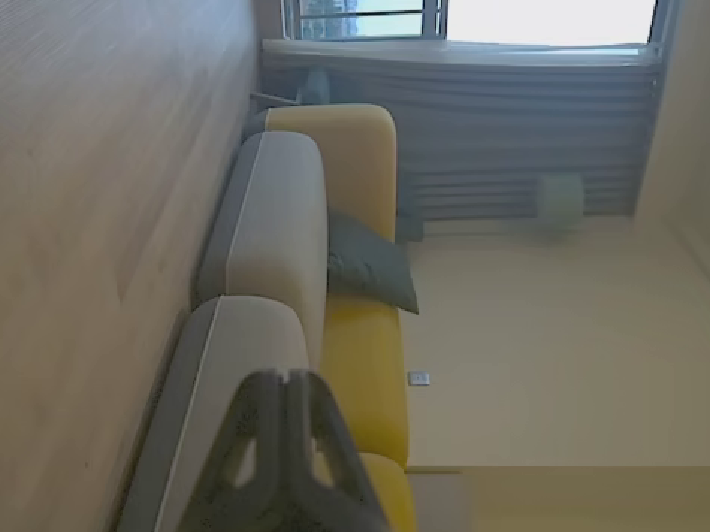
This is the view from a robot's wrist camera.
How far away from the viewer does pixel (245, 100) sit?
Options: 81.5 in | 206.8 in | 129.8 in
129.8 in
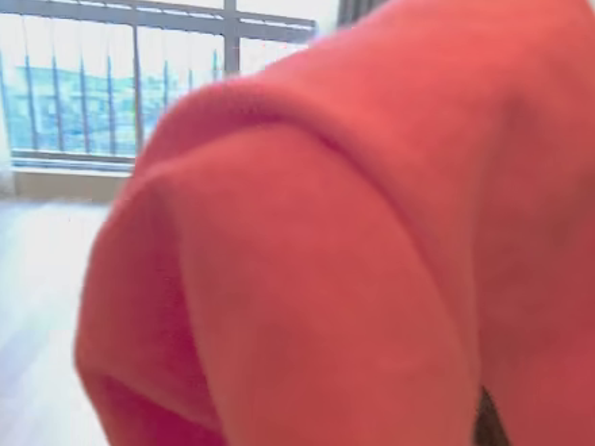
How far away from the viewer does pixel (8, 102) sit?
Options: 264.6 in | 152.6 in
152.6 in
